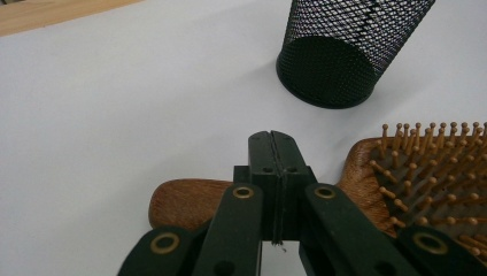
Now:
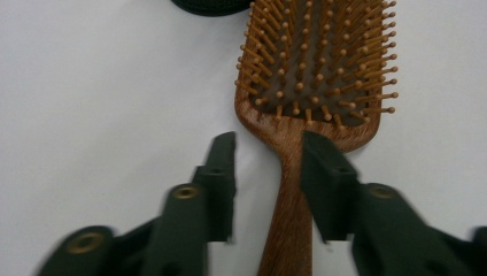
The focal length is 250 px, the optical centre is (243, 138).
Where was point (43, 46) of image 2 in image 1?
[159, 94]
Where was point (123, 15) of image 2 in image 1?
[236, 85]
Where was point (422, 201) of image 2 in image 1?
out of view
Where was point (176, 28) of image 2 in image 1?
[283, 108]
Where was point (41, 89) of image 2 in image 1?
[148, 131]
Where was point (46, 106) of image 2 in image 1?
[149, 149]
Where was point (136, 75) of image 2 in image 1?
[240, 142]
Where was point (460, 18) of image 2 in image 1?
out of view
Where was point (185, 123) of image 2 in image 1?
hidden
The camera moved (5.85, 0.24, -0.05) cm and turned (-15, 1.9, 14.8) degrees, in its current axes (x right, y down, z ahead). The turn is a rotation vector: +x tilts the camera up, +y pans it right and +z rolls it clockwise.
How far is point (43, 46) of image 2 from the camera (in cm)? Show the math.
Same point in image 1: (159, 94)
Lens distortion: small
With the camera's turn undone = (159, 94) rotated by (15, -1.9, -14.8) degrees = (125, 48)
Shift in x = 125 - 43 = 82 px
Pixels from centre = 125 - 243 = -118 px
Depth = (focal length × move right - pixels from centre × move ahead) / shift = (250 × 5.85 - (-118) × (-0.05)) / 82 = (1462.5 - 5.9) / 82 = 1456.6 / 82 = 17.8 cm
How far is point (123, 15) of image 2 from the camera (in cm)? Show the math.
Same point in image 1: (236, 85)
Lens distortion: small
With the camera's turn undone = (236, 85) rotated by (15, -1.9, -14.8) degrees = (203, 17)
Shift in x = 203 - 123 = 80 px
Pixels from centre = 203 - 243 = -40 px
Depth = (focal length × move right - pixels from centre × move ahead) / shift = (250 × 5.85 - (-40) × (-0.05)) / 80 = (1462.5 - 2) / 80 = 1460.5 / 80 = 18.3 cm
